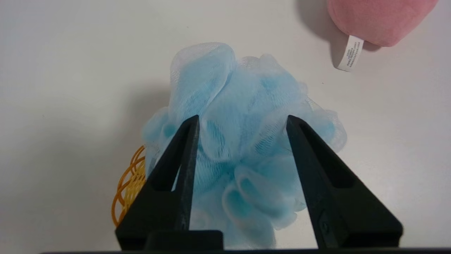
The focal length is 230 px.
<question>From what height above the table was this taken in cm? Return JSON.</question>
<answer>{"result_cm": 26.7}</answer>
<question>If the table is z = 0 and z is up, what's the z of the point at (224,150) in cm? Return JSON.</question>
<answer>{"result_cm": 11.7}</answer>
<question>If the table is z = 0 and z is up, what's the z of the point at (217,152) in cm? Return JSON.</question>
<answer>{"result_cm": 11.7}</answer>
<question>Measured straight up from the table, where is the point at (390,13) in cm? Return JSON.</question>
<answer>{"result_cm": 5.8}</answer>
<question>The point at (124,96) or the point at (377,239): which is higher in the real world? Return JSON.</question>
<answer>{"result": "point at (377,239)"}</answer>
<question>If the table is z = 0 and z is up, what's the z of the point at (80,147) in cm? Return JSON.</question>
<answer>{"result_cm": 0.0}</answer>
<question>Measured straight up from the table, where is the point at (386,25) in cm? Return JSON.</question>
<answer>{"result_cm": 4.6}</answer>
